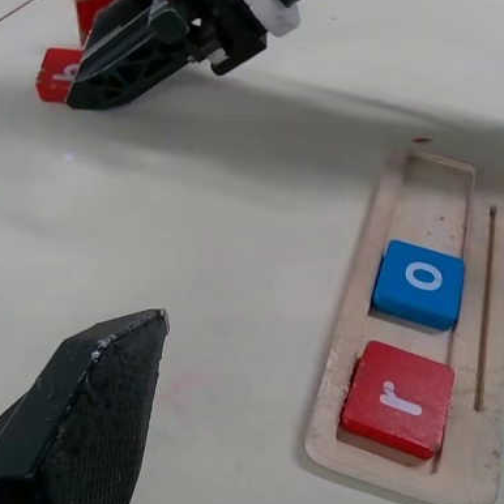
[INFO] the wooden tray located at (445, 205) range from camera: 23.3 centimetres
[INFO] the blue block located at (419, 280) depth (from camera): 19.4 centimetres
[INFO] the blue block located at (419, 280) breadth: 3.2 centimetres
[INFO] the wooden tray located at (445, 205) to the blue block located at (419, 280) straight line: 5.7 centimetres
